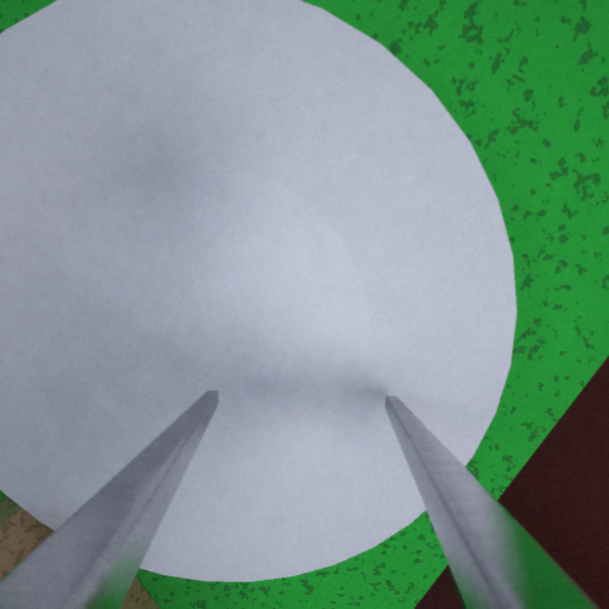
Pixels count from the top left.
For the plate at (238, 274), give the up-or-down offset from the gripper's boresight in the wrist image. Use m.
=> Up by 0.050 m
For pixel (64, 314), give the up-or-down offset from the gripper's boresight in the wrist image. Use m.
=> Up by 0.032 m
For pixel (501, 425), give the up-or-down offset from the gripper's boresight in the wrist image. Use m.
=> Down by 0.020 m
The gripper needs to line up with the plate; what side-to-side move does that take in m?
=> Left by 0.026 m
